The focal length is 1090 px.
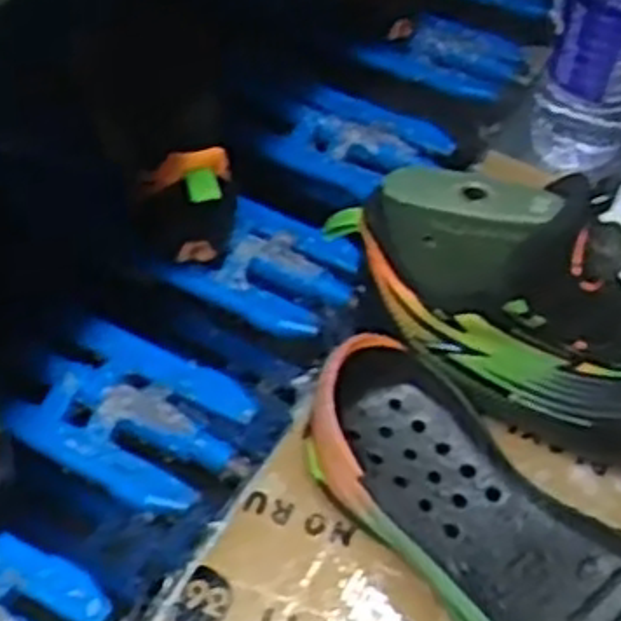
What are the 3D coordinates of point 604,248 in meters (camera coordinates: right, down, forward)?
(0.141, -0.030, 0.517)

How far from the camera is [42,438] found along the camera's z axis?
0.621 m

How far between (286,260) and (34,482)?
0.264m

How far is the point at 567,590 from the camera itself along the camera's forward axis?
0.520 meters

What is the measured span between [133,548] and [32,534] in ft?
0.248

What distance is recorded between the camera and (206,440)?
61.5 centimetres

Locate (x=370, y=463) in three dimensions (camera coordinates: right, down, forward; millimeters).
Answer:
(31, 77, 554)

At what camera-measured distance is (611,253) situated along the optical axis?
522 mm

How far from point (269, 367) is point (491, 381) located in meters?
0.367

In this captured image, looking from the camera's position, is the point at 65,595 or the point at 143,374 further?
the point at 143,374

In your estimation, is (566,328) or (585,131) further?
(585,131)

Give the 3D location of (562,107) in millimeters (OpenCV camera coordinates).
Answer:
(173, -139, 736)

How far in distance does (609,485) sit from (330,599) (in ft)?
0.550

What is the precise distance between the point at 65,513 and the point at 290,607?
13.28 inches

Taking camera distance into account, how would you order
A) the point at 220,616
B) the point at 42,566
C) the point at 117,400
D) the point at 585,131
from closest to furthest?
1. the point at 220,616
2. the point at 42,566
3. the point at 117,400
4. the point at 585,131

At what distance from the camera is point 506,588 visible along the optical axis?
0.516m

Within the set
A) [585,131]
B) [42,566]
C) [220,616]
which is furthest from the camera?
[585,131]

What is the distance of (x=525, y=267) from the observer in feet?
1.786

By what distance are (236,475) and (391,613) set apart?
13.3 centimetres

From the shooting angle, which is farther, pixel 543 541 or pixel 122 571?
pixel 122 571

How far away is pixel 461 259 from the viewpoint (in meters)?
0.547

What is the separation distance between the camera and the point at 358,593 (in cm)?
52.5

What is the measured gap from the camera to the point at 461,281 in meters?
0.554
